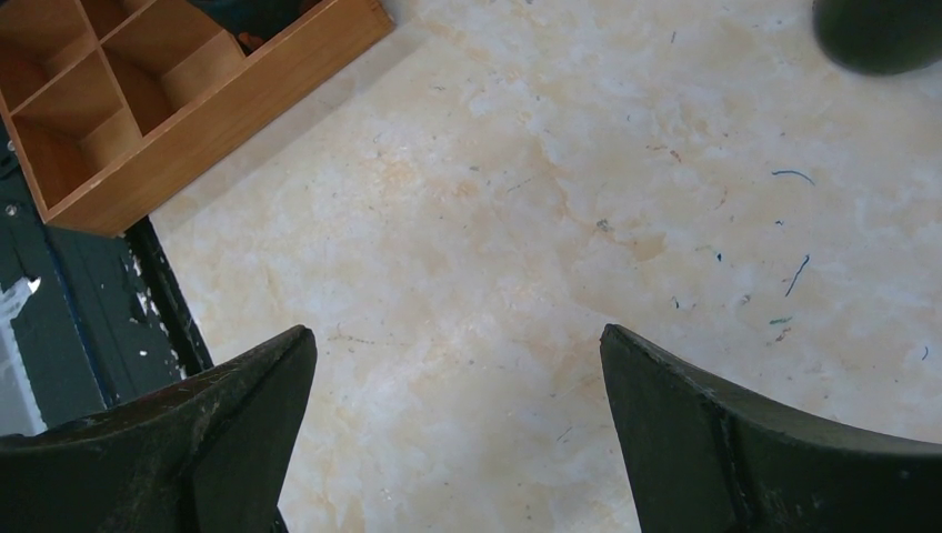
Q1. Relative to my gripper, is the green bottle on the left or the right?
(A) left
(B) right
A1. B

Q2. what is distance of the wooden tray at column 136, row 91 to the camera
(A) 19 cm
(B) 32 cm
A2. B

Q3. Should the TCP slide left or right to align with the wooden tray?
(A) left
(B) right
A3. A

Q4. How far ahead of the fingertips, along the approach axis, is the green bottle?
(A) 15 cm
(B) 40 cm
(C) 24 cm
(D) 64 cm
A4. A

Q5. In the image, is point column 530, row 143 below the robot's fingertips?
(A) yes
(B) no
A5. B

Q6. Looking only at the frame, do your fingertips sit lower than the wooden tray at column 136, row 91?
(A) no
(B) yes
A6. B

